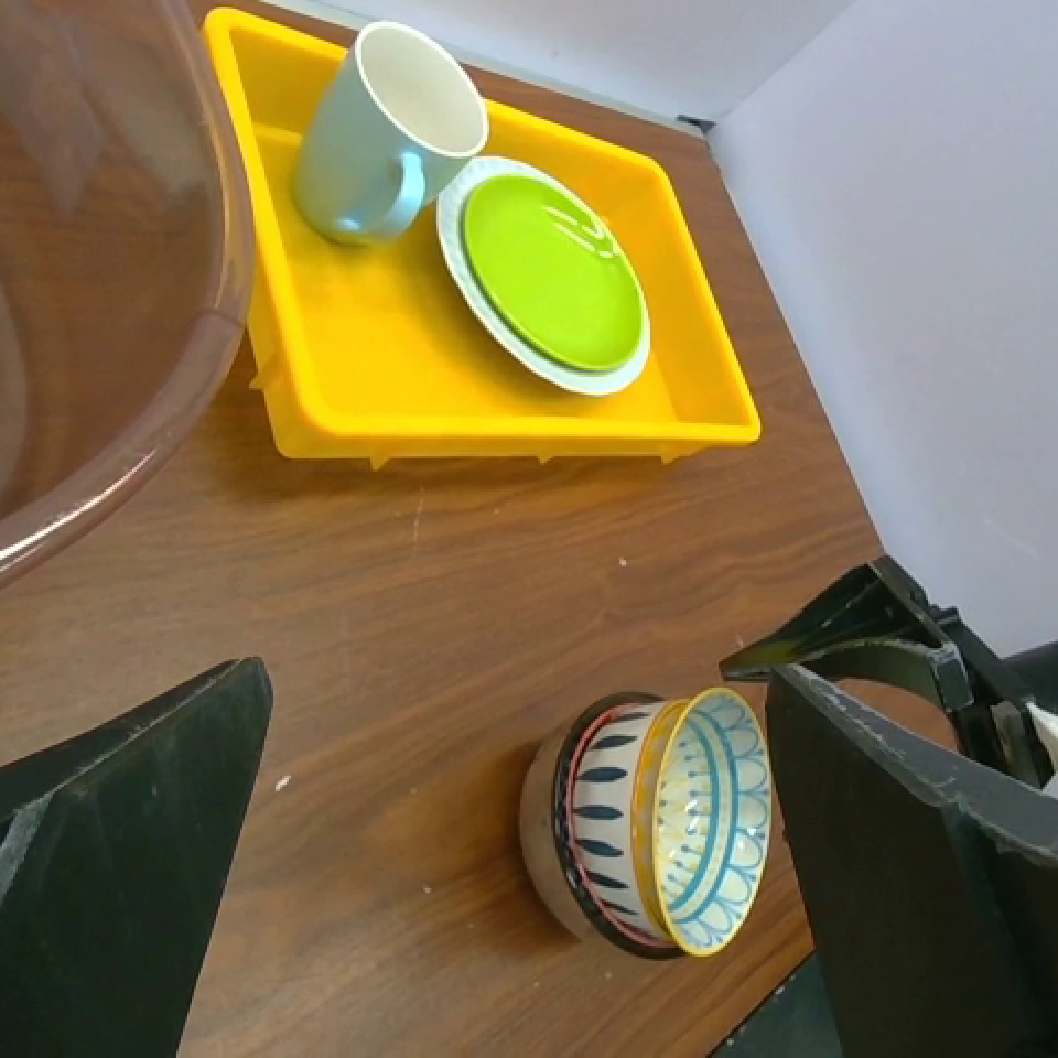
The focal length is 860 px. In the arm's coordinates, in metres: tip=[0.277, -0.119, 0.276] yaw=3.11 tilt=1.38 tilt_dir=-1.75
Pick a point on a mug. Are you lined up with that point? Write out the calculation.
Mug: pixel (397, 126)
Spot straight below the gripper: (119, 854)
Gap right in the picture ~ 0.029 m
Gap up in the picture ~ 0.335 m
Picture right, in the arm's axes = (cos(yaw), sin(yaw)) = (cos(3.11), sin(3.11)) = (-1.000, 0.032)
Picture up, in the arm's axes = (-sin(yaw), cos(yaw)) = (-0.032, -1.000)
Move = gap right * picture right + gap up * picture up = 0.029 * (-1.000, 0.032) + 0.335 * (-0.032, -1.000) = (-0.040, -0.334) m
Target = tip + move = (0.277, -0.119) + (-0.040, -0.334) = (0.237, -0.453) m
Length of the move = sqrt((-0.040)**2 + (-0.334)**2) = 0.336 m
Lined up (within 0.02 m)? 0.336 >= 0.02, so no
